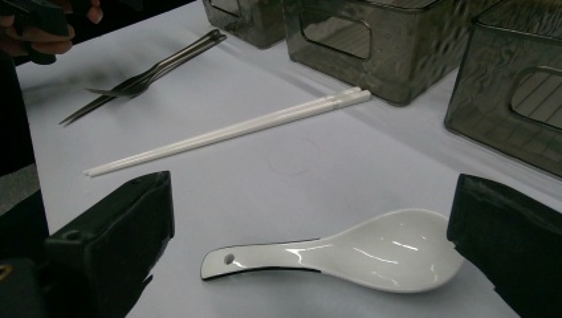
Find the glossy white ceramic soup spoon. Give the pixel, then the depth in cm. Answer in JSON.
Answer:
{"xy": [345, 257], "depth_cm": 14.9}

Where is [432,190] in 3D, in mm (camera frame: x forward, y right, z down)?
(172, 91, 19)

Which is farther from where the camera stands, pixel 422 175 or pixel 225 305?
pixel 422 175

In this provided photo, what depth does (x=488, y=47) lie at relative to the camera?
163 millimetres

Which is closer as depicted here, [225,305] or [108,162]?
[225,305]

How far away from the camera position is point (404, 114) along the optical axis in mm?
223

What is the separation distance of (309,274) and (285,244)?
2.0 centimetres

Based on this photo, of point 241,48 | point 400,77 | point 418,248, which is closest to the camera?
point 418,248

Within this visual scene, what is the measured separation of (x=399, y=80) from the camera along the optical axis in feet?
0.721

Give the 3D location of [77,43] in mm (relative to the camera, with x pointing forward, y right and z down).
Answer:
(532, -377, -216)

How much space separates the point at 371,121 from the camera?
0.225m

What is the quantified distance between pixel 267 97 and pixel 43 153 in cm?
22.9

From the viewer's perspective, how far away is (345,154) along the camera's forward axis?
206 millimetres

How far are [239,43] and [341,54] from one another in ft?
0.574

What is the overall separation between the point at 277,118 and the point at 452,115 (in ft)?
0.432

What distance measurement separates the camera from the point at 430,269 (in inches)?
5.14

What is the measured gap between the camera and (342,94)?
253 millimetres

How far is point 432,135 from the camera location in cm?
20.2
